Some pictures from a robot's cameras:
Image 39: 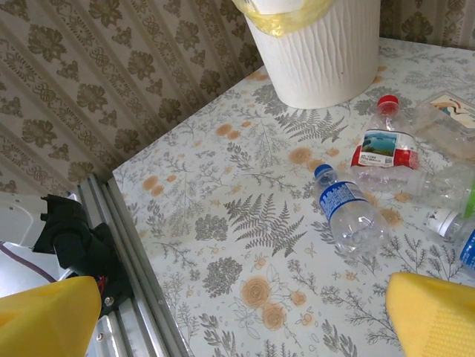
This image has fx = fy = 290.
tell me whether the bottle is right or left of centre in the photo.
right
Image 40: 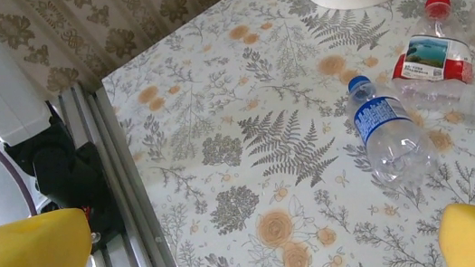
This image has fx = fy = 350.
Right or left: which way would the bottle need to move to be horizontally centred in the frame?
left
